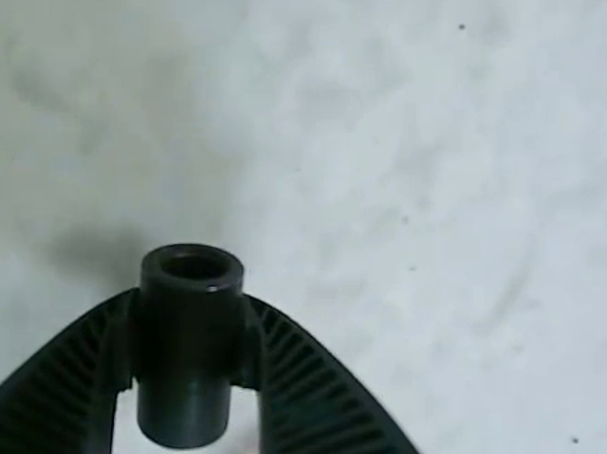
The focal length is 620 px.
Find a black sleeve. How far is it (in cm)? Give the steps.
Location: (190, 366)
Edge pixels: (195, 244), (195, 447)
Apparent span = 447 - 244 = 203 px
Real span: about 4.1 cm
Depth = focal length * real span / apparent span = 620 * 4.1 / 203 = 12.5 cm
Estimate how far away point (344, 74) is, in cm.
13.5
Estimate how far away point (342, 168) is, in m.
0.140
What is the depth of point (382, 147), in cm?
14.0
